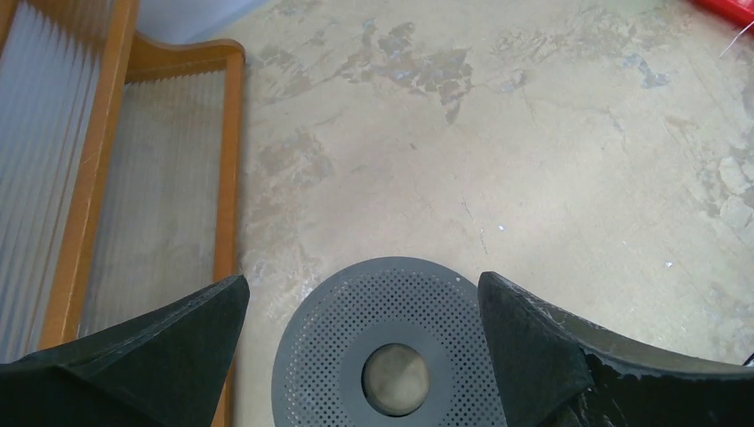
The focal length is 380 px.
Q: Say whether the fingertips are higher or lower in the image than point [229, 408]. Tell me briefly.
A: The fingertips are higher in the image.
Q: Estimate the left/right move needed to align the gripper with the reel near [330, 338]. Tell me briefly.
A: For the reel near [330, 338]: 0.035 meters to the left.
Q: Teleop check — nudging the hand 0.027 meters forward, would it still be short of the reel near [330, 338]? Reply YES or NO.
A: YES
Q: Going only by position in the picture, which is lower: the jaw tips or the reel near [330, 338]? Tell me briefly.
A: The reel near [330, 338] is lower in the picture.
